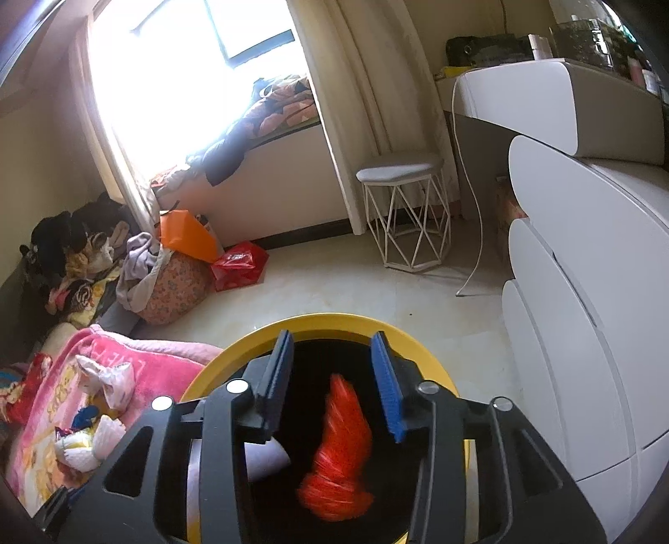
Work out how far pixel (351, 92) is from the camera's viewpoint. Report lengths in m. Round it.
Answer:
Somewhere near 0.87 metres.
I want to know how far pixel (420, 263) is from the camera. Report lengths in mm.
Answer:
Estimated at 1048 millimetres.
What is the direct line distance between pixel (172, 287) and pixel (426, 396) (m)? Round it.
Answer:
Roughly 1.54 metres.
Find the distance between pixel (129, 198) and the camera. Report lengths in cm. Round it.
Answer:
Its depth is about 132 centimetres.
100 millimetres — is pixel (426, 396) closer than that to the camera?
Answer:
Yes.
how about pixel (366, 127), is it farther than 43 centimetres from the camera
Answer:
Yes.
